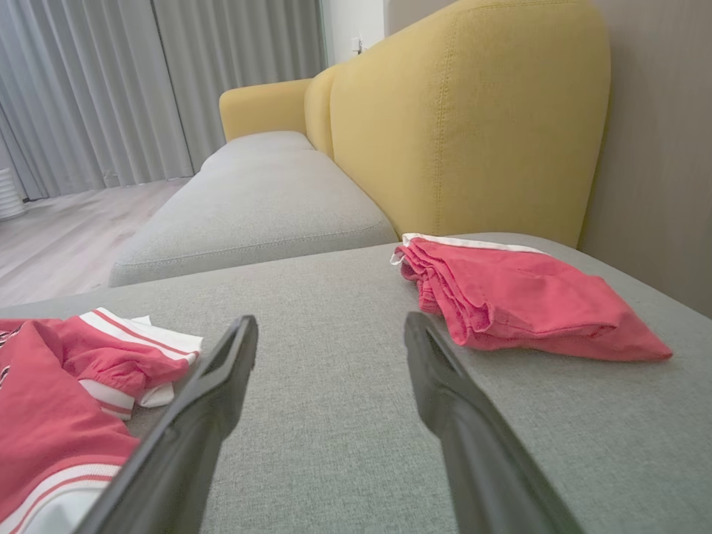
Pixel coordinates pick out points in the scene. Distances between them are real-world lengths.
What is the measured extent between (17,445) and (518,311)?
1.029ft

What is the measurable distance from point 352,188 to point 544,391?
0.74 metres

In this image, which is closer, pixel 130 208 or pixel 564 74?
pixel 564 74

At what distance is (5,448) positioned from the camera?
0.17m

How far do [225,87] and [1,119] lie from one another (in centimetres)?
199.4

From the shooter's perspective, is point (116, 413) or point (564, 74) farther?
point (564, 74)

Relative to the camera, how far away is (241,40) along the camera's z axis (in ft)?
10.78

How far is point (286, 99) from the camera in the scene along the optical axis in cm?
267.9

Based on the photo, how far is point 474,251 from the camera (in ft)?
1.09

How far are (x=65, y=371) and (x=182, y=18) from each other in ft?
12.69

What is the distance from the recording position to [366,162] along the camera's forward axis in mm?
994

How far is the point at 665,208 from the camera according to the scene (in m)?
0.57

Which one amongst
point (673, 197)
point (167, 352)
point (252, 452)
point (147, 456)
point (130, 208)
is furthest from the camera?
point (130, 208)

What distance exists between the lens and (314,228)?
68.9 cm

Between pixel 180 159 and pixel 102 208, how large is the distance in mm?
1059

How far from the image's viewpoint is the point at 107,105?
3198 mm

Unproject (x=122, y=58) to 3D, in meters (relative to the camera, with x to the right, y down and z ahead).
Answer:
(-2.021, -1.811, 3.104)

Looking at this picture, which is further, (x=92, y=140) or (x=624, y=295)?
(x=92, y=140)

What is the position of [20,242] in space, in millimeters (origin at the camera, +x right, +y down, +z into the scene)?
(-2040, -160, 2042)

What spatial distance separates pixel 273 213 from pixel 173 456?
700mm

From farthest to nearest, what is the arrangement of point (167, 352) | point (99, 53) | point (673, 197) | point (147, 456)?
point (99, 53), point (673, 197), point (167, 352), point (147, 456)

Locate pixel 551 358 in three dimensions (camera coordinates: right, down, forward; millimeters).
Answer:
(139, 66, 266)

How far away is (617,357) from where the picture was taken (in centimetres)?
25.7
